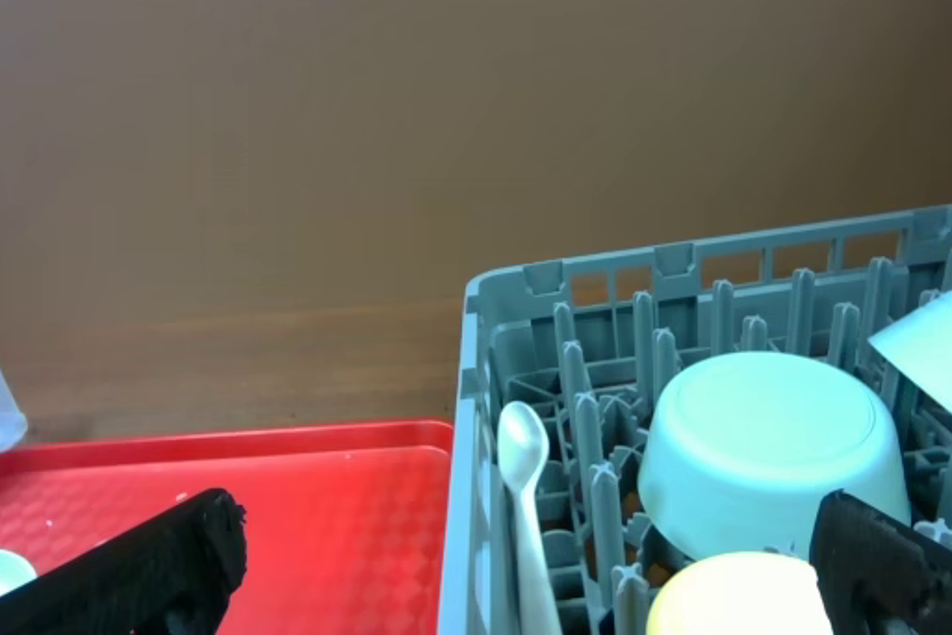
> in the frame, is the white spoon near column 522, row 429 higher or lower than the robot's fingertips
higher
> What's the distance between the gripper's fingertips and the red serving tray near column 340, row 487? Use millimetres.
335
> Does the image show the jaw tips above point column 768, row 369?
no
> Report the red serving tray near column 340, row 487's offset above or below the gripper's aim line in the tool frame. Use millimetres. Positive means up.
-205
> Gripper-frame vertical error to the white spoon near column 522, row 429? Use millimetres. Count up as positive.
-131
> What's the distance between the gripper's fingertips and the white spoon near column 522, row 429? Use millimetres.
237
